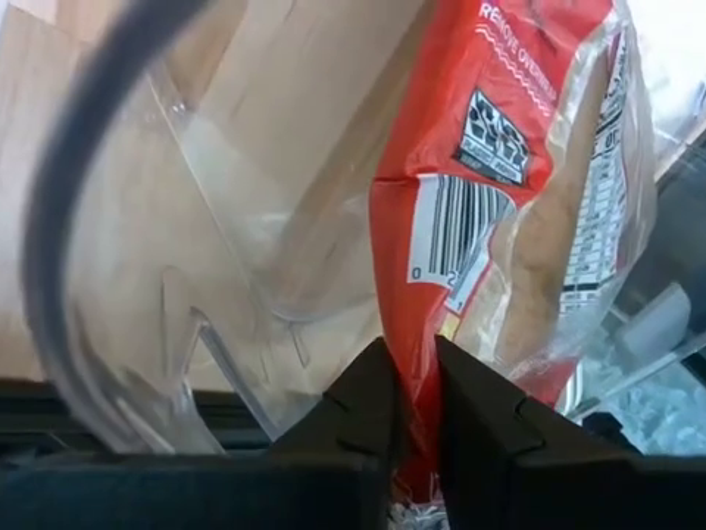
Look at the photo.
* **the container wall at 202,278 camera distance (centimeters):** 16.3
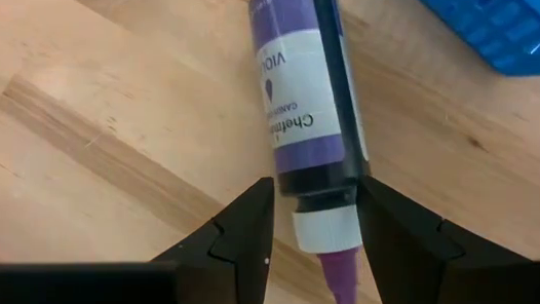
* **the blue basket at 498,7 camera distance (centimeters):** 9.6
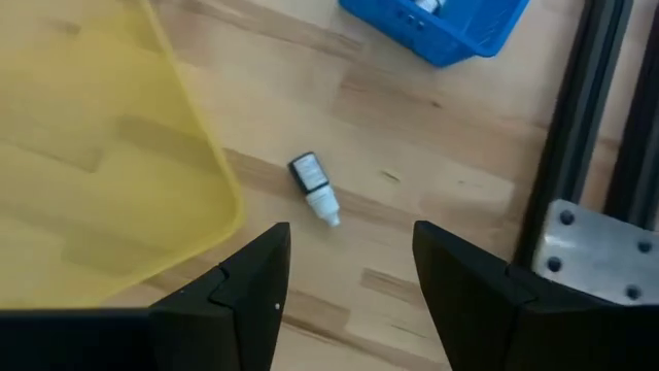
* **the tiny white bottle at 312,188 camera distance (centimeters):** 20.9
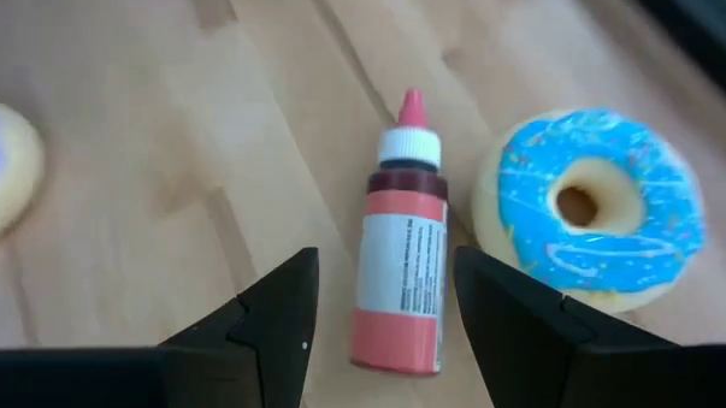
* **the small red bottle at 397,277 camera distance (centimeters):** 14.4
